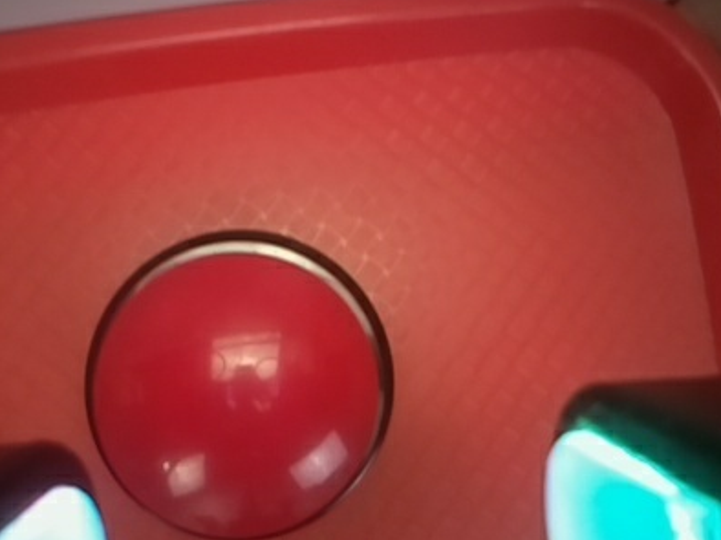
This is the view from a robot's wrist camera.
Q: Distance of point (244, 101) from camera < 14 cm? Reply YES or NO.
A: NO
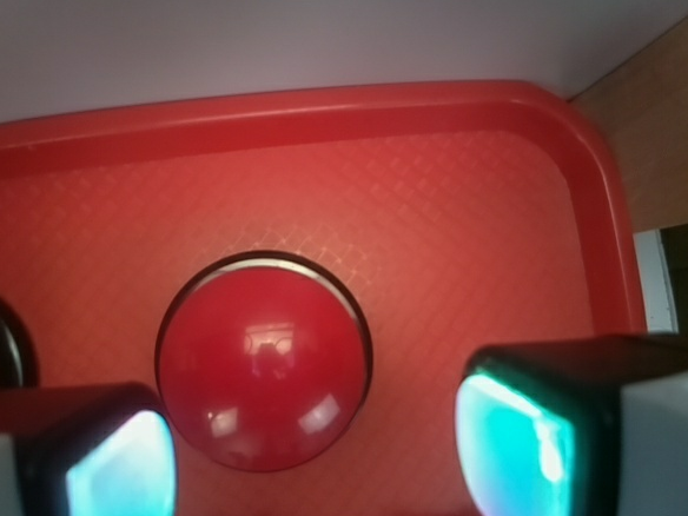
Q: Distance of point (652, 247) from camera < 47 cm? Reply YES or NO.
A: YES
